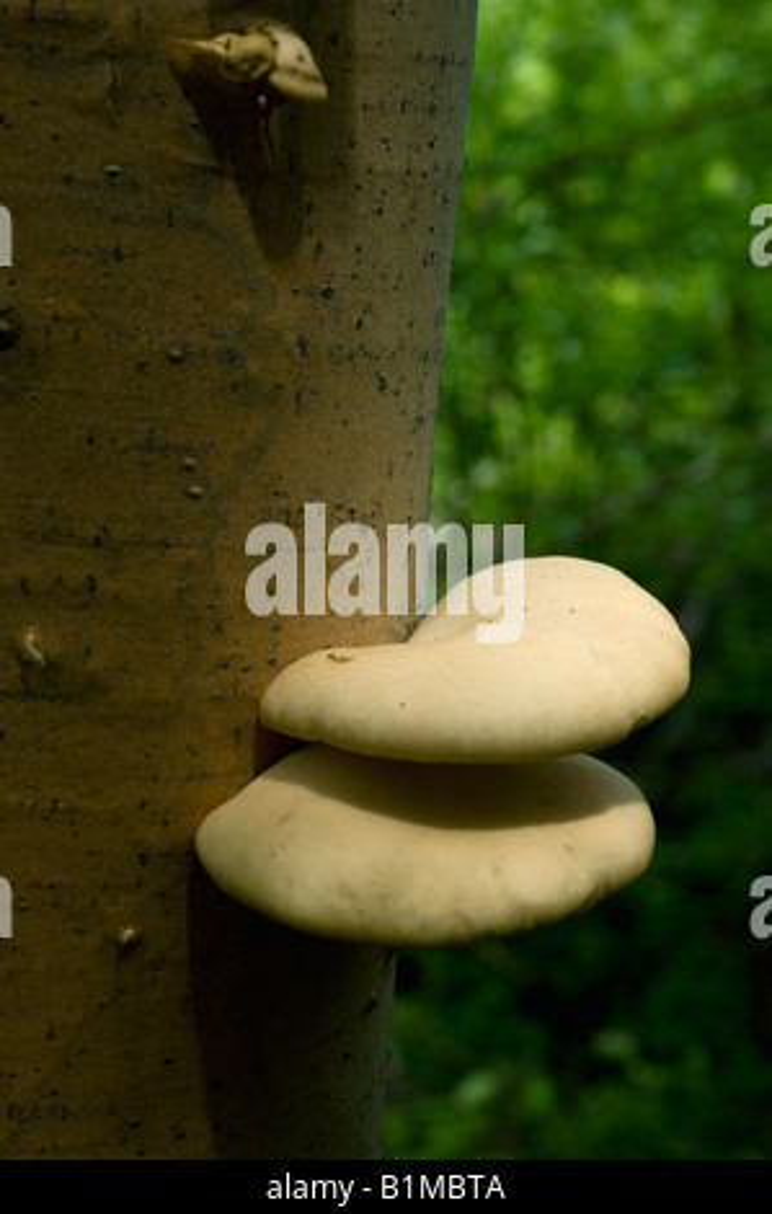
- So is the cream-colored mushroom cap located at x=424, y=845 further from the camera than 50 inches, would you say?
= No
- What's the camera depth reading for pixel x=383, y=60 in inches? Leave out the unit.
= 20.4
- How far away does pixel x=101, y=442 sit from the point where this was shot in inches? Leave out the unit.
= 19.4
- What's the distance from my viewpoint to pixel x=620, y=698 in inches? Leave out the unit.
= 20.3
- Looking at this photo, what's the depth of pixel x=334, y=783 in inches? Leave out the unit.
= 20.9
